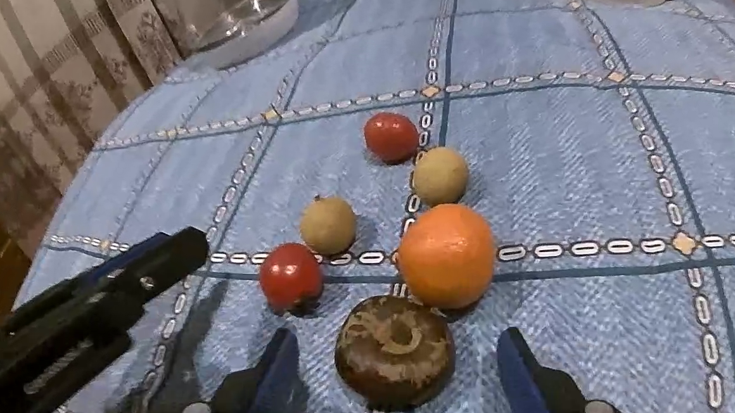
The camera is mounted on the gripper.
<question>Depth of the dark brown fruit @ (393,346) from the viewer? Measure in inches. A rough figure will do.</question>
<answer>Around 5 inches.</answer>
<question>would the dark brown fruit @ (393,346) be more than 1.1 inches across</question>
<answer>Yep.</answer>
